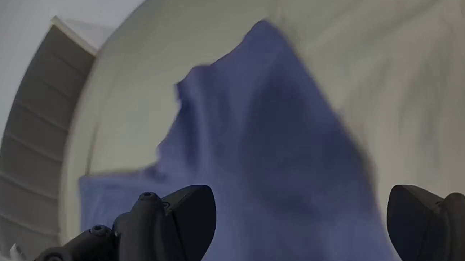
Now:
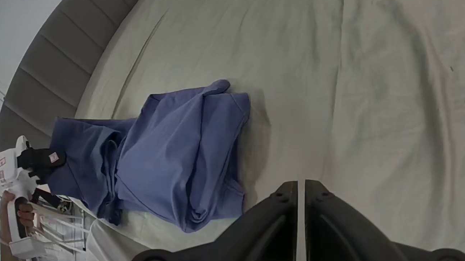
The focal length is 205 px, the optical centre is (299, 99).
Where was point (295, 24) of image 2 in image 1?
hidden
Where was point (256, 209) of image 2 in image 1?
on the gripper
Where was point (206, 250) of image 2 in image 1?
on the gripper
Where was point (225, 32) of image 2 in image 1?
hidden
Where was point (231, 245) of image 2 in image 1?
on the gripper
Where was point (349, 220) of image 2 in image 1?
on the gripper
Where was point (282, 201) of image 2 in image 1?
on the gripper
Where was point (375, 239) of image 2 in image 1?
on the gripper
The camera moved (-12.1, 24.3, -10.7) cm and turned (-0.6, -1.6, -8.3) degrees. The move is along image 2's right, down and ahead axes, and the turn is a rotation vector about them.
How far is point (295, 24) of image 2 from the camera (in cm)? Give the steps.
Match in image 1: hidden, so can't triangulate
Estimated depth ≈ 27.6 cm
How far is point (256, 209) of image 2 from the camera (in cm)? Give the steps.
Match in image 1: it moves with the camera, so can't triangulate
Estimated depth ≈ 7.8 cm
